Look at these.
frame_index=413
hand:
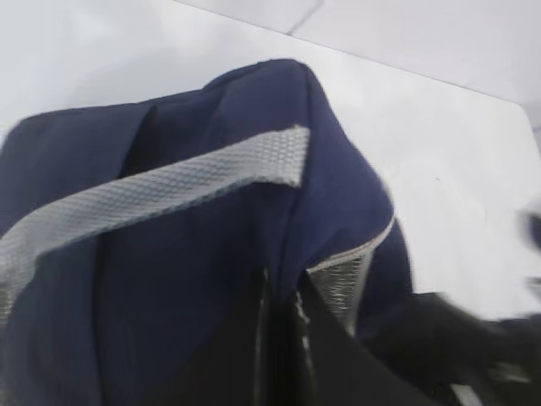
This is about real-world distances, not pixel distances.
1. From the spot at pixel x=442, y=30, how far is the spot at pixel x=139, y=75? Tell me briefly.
Close to 39.2cm.
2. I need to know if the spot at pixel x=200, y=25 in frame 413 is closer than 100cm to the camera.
yes
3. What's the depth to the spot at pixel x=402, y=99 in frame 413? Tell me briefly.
It's roughly 61.7cm from the lens.
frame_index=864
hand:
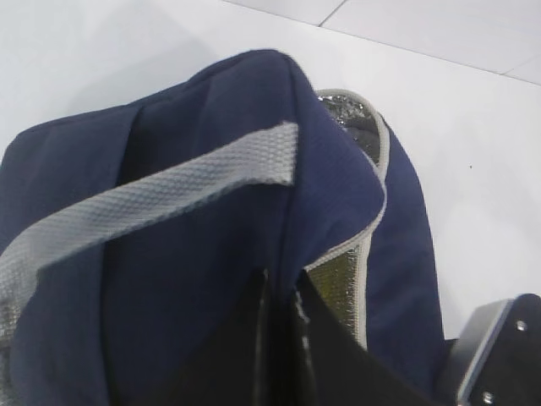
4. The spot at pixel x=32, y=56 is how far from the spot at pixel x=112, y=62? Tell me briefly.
Around 6.0cm, point to point.
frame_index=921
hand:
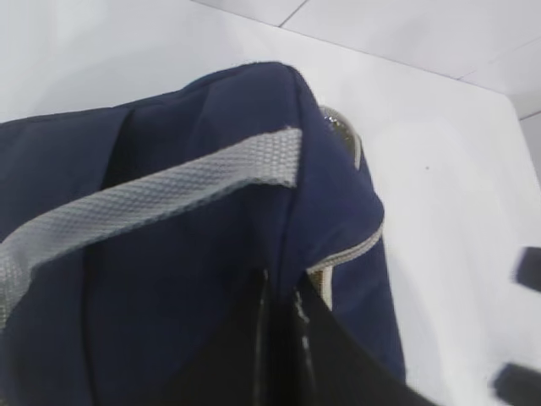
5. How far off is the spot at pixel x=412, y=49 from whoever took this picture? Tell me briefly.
It's about 61.1cm away.
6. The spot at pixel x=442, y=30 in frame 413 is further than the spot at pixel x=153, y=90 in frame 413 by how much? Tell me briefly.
The spot at pixel x=442, y=30 in frame 413 is 15.4cm farther back.
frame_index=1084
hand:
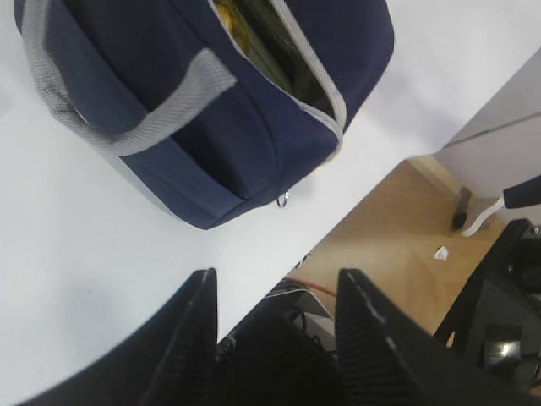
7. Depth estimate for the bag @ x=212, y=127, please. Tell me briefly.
The camera is 24.9cm from the bag @ x=212, y=127.
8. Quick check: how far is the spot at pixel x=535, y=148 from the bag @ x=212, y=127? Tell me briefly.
Somewhere around 132.6cm.
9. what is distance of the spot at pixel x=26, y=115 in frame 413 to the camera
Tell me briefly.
32.4cm or so.
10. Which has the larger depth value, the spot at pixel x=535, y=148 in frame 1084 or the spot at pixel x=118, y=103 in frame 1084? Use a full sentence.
The spot at pixel x=535, y=148 in frame 1084 is the more distant one.
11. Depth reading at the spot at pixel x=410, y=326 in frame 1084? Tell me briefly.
Maybe 8.7cm.
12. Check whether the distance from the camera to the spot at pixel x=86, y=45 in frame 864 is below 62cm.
yes
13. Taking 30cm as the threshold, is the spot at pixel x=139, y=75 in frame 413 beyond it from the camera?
yes
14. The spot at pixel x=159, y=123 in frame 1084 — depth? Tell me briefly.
Somewhere near 23.7cm.
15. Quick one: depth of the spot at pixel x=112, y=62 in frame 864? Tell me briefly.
It's roughly 36.6cm from the lens.
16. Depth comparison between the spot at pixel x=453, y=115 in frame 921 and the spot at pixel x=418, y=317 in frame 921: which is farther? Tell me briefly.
The spot at pixel x=453, y=115 in frame 921 is more distant.
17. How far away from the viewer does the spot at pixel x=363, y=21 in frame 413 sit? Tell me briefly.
I'd say 50.5cm.
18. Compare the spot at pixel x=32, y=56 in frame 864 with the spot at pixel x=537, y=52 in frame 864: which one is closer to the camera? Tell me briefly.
I'd say the spot at pixel x=32, y=56 in frame 864.
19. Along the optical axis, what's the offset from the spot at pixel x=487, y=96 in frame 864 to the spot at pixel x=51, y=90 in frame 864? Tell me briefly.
-34.4cm.
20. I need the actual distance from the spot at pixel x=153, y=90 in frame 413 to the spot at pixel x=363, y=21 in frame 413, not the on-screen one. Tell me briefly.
Straight line: 27.3cm.
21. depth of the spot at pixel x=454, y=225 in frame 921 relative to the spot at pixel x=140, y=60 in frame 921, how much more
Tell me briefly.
22.7cm.
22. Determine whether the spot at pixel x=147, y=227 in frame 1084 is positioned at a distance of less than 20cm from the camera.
no
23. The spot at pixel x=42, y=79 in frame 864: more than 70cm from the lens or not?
no
